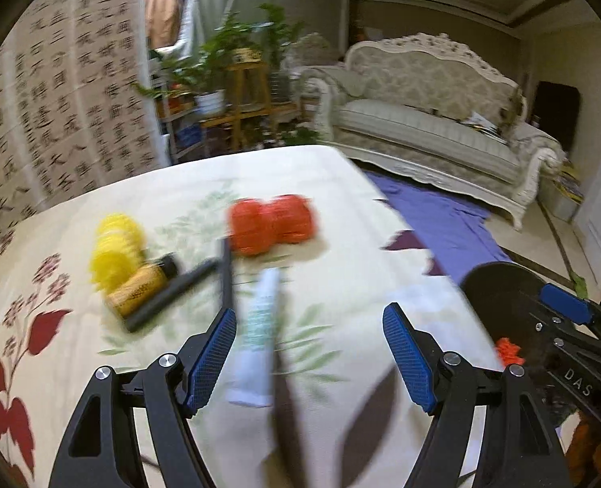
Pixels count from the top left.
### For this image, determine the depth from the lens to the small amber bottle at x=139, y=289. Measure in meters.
~0.16 m

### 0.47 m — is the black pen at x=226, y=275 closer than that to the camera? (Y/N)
Y

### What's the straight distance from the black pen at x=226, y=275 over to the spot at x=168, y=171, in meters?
~0.27 m

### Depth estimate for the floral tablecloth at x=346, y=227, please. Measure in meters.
~0.24 m

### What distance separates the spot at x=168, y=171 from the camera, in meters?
~0.35 m

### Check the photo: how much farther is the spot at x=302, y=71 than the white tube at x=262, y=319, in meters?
~1.26 m

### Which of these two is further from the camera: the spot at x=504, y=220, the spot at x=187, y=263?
the spot at x=504, y=220

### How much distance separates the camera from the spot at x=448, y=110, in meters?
~1.49 m

